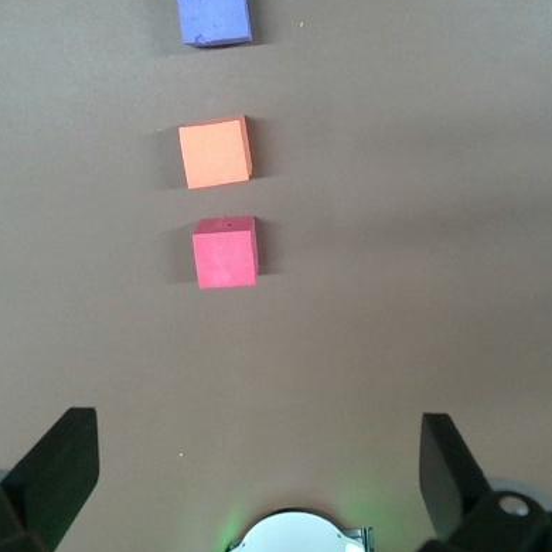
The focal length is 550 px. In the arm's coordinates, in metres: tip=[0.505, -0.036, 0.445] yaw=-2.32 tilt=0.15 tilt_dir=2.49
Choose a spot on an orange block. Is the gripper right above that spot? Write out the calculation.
Orange block: pixel (213, 145)
Going straight down, the gripper lands at: (278, 197)
Gap right in the image ≈ -0.061 m
Gap up in the image ≈ 0.062 m
Image right, in the arm's axes = (cos(yaw), sin(yaw)) = (cos(-2.32), sin(-2.32)) = (-0.681, -0.732)
Image up, in the arm's axes = (-sin(yaw), cos(yaw)) = (0.732, -0.681)
Move = gap right × image right + gap up × image up = -0.061 × (-0.681, -0.732) + 0.062 × (0.732, -0.681) = (0.087, 0.002) m
New position = tip + move = (0.505, -0.036) + (0.087, 0.002) = (0.592, -0.034) m
Distance to move = √(0.087² + 0.002²) = 0.087 m
Lined up (within 0.02 m)? 0.087 ≥ 0.02, so no
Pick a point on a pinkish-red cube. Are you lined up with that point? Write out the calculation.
Pinkish-red cube: pixel (225, 251)
Going straight down, the gripper lands at: (278, 197)
Gap right in the image ≈ -0.054 m
Gap up in the image ≈ -0.045 m
Image right, in the arm's axes = (cos(yaw), sin(yaw)) = (cos(-2.32), sin(-2.32)) = (-0.681, -0.732)
Image up, in the arm's axes = (-sin(yaw), cos(yaw)) = (0.732, -0.681)
Move = gap right × image right + gap up × image up = -0.054 × (-0.681, -0.732) + (-0.045) × (0.732, -0.681) = (0.004, 0.070) m
New position = tip + move = (0.505, -0.036) + (0.004, 0.070) = (0.509, 0.034) m
Distance to move = √(0.004² + 0.070²) = 0.070 m
Lined up (within 0.02 m)? 0.070 ≥ 0.02, so no
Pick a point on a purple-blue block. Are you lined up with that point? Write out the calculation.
Purple-blue block: pixel (213, 7)
Going straight down, the gripper lands at: (278, 197)
Gap right in the image ≈ -0.055 m
Gap up in the image ≈ 0.187 m
Image right, in the arm's axes = (cos(yaw), sin(yaw)) = (cos(-2.32), sin(-2.32)) = (-0.681, -0.732)
Image up, in the arm's axes = (-sin(yaw), cos(yaw)) = (0.732, -0.681)
Move = gap right × image right + gap up × image up = -0.055 × (-0.681, -0.732) + 0.187 × (0.732, -0.681) = (0.174, -0.087) m
New position = tip + move = (0.505, -0.036) + (0.174, -0.087) = (0.679, -0.123) m
Distance to move = √(0.174² + (-0.087)²) = 0.195 m
Lined up (within 0.02 m)? 0.195 ≥ 0.02, so no
